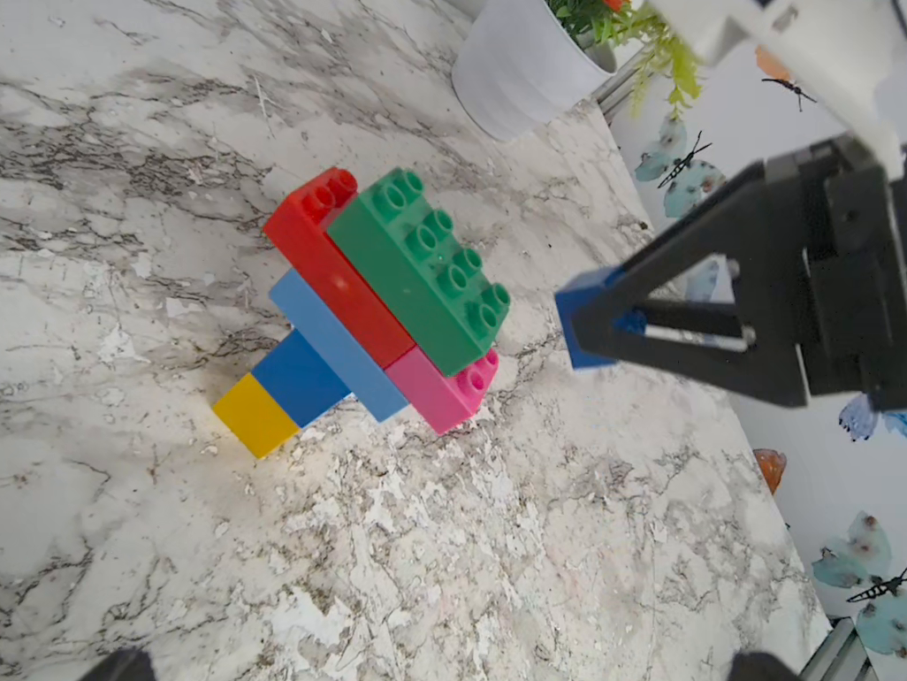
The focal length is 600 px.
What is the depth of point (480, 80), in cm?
54.4
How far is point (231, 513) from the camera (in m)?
0.259
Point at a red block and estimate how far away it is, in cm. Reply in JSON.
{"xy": [296, 229], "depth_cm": 19.9}
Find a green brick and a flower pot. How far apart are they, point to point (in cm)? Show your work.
Green brick: pixel (390, 233), depth ≈ 18.9 cm
Flower pot: pixel (526, 74), depth ≈ 52.2 cm
Offset in the image plane ≈ 20.7 cm
Depth offset = 52.2 − 18.9 = 33.3 cm
Total distance = √(offset in the image plane² + depth offset²) = √(20.7² + 33.3²) = 39.2 cm
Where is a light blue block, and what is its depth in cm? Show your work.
Pixel: (296, 299)
Edge pixels: (279, 281), (396, 413)
Size in pixels = √((396 − 279)² + (413 − 281)²) = 176 px
True size ≈ 6.3 cm
Depth = focal length × true size / size in pixels = 600 × 6.3 / 176 = 21.5 cm
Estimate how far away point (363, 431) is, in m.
0.325
